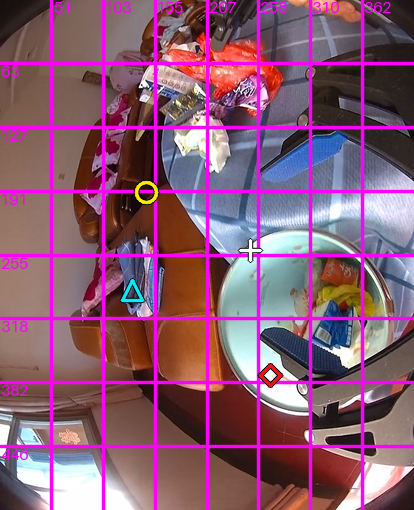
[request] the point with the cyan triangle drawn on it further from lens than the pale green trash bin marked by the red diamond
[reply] yes
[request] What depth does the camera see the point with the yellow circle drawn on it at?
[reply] The estimated depth of the point with the yellow circle drawn on it from the camera is 1816 mm.
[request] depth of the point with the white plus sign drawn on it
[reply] The point with the white plus sign drawn on it has a depth from the camera of 233 mm.
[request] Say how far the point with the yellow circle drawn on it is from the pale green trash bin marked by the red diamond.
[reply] Straight-line distance, the point with the yellow circle drawn on it to the pale green trash bin marked by the red diamond: 1901 mm.
